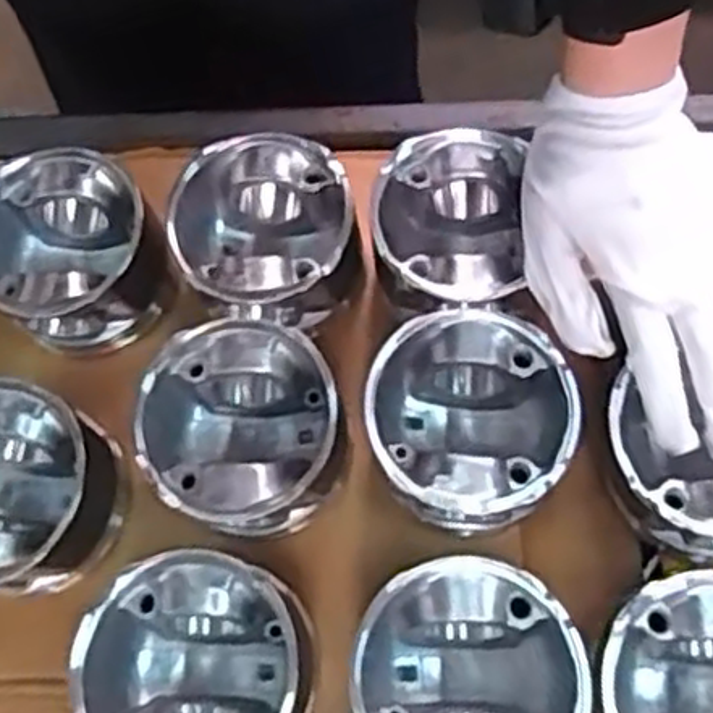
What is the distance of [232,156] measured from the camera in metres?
0.503

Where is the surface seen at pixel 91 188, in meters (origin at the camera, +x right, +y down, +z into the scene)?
(-0.140, -0.090, 0.509)

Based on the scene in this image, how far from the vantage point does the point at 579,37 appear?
41.0cm

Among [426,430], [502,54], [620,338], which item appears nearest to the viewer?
[620,338]

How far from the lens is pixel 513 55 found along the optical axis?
4.410ft

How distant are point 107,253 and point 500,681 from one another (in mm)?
291

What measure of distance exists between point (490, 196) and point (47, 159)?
231 millimetres

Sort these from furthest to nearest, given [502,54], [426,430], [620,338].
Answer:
[502,54] > [426,430] > [620,338]

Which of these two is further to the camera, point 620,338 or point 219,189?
point 219,189

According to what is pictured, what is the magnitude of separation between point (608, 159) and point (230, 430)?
0.231m

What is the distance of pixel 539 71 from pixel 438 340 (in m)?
0.965

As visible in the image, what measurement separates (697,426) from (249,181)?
247 millimetres

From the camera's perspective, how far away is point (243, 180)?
506 millimetres

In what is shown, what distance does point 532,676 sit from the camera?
47.3cm

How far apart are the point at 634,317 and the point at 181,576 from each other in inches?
9.05

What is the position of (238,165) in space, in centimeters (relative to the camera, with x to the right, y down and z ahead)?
(-6.2, -10.1, 50.4)

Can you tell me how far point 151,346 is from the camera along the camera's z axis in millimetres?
572

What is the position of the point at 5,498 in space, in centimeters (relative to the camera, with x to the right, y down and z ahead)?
(-17.6, 6.8, 51.2)

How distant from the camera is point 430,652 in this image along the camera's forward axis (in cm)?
47.5

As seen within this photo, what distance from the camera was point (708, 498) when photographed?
1.457 ft

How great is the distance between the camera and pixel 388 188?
0.497 m

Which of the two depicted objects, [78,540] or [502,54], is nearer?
[78,540]
